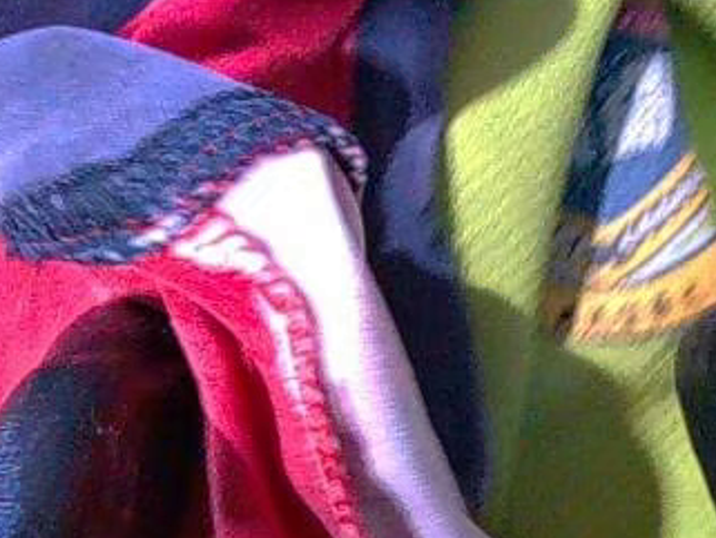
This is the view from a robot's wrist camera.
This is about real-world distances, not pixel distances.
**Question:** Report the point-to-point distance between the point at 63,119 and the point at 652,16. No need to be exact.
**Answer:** Best guess: 3 inches.

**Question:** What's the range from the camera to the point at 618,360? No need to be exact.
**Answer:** That's 4 inches.

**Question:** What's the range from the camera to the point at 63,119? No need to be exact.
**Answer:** It's about 3 inches away.

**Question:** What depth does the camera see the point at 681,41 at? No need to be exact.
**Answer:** Maybe 4 inches.

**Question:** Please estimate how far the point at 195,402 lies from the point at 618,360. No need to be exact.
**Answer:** I get 2 inches.

